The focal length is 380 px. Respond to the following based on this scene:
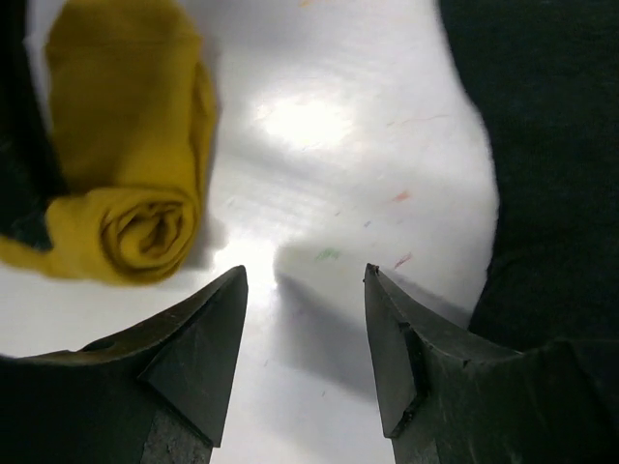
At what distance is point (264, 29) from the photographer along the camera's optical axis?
16.5 centimetres

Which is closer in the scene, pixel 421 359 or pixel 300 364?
pixel 421 359

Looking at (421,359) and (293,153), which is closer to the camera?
(421,359)

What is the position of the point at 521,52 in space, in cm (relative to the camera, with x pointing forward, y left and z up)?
(13.7, -7.4, 6.5)

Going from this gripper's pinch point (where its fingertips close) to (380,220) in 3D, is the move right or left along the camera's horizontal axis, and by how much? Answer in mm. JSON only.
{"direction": "right", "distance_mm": 32}

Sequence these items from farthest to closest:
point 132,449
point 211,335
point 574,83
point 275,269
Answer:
point 275,269 → point 574,83 → point 211,335 → point 132,449

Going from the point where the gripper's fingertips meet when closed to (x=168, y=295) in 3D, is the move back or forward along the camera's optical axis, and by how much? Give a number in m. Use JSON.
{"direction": "forward", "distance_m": 0.033}

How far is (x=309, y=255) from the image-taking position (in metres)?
0.166

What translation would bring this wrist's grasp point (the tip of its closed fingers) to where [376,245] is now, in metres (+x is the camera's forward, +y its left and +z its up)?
(0.011, -0.030, 0.012)

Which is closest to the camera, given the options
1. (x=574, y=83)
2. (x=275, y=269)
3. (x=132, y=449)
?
(x=132, y=449)

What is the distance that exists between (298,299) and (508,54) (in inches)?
4.99

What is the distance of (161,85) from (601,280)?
19.2 centimetres

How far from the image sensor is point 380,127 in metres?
0.157

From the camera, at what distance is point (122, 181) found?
17.0cm

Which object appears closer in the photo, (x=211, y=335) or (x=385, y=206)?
(x=211, y=335)

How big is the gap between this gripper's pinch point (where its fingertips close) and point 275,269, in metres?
0.025

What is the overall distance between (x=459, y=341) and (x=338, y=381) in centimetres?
10.1

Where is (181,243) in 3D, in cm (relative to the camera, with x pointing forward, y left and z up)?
(16.6, 5.9, -0.6)

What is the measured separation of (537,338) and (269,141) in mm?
134

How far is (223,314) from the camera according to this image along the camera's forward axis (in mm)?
115

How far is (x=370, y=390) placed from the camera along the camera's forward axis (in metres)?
0.164

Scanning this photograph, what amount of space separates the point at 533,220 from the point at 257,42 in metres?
0.135

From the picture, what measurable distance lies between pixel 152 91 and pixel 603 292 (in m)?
0.199

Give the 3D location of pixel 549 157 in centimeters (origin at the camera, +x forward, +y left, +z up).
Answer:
(13.8, -8.5, 2.7)

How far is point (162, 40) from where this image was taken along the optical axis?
0.166 meters

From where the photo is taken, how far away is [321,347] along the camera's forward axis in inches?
6.59

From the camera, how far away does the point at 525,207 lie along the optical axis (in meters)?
0.142
